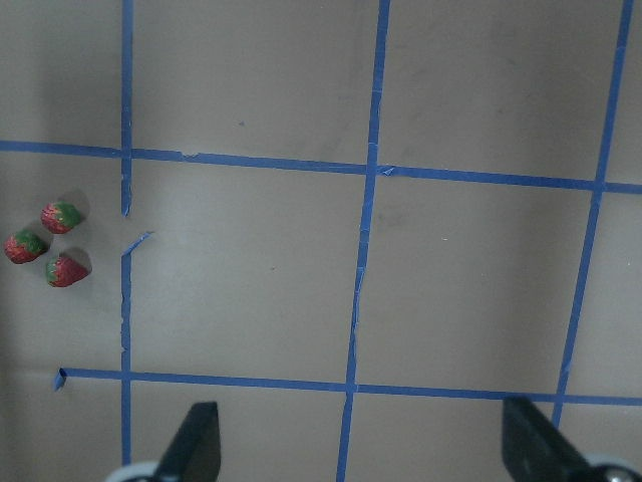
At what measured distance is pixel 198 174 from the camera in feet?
1.517

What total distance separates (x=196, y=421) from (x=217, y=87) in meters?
0.379

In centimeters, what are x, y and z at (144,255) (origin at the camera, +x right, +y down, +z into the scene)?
(-18.2, 1.3, 47.7)

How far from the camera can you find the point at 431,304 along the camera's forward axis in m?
0.494

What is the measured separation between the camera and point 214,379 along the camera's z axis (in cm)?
50.3

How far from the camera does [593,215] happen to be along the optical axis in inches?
18.89

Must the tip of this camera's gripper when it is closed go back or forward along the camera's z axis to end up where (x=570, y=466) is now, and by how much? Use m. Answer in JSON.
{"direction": "back", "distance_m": 0.051}

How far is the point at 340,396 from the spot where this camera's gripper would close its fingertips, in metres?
0.368

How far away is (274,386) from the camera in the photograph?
1.664ft

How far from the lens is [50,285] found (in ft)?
1.575

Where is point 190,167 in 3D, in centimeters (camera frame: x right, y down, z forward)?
(-13.1, -7.4, 46.1)

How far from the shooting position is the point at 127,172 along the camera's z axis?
46.0 centimetres

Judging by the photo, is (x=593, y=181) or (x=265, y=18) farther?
(x=593, y=181)

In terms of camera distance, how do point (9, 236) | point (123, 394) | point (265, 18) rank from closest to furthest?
point (265, 18) < point (9, 236) < point (123, 394)

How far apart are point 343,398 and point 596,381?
28.1 cm

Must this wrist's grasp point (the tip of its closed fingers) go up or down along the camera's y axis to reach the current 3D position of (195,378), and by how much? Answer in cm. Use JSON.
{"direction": "down", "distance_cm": 8.8}

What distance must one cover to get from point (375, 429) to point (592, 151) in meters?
0.371

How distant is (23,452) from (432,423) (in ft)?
1.500

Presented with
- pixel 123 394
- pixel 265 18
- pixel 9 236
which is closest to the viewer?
pixel 265 18

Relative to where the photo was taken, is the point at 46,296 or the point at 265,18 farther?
the point at 46,296

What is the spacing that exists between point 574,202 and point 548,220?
3.2 cm

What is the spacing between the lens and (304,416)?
0.515 m

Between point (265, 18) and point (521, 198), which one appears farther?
point (521, 198)

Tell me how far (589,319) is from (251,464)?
40.5cm

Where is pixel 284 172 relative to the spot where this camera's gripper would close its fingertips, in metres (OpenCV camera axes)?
(-0.050, -0.128, 0.304)

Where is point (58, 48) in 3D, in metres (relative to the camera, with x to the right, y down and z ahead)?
(-0.248, -0.182, 0.437)

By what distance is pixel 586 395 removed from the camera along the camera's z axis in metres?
0.519
